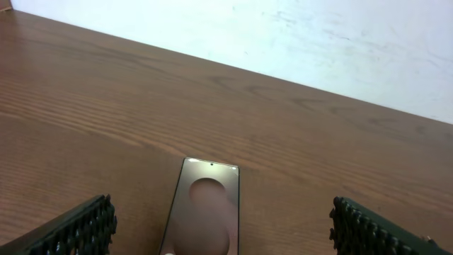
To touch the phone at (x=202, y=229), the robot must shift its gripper 1.1 inches to the left, 5.3 inches down and 4.1 inches forward.
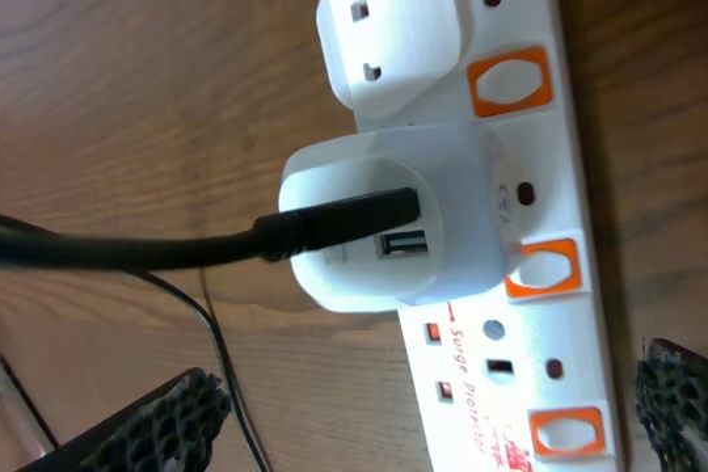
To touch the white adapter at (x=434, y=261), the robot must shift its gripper 0.2 inches to the right, 0.9 inches up and 0.7 inches forward.
